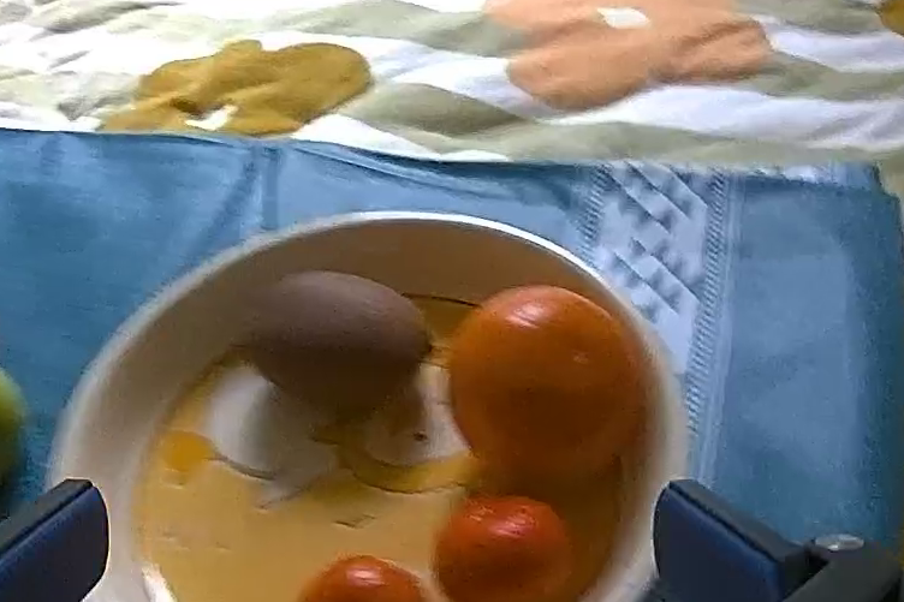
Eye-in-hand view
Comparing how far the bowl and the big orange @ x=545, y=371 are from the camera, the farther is the bowl.
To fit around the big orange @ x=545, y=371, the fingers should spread 0.059 m.
